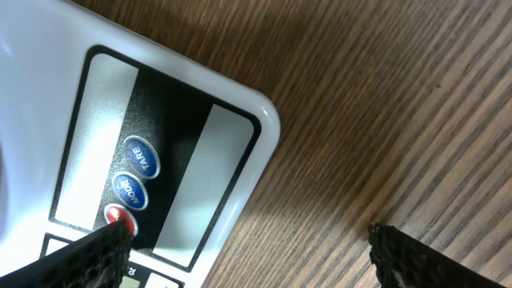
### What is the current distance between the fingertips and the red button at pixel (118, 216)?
49 millimetres

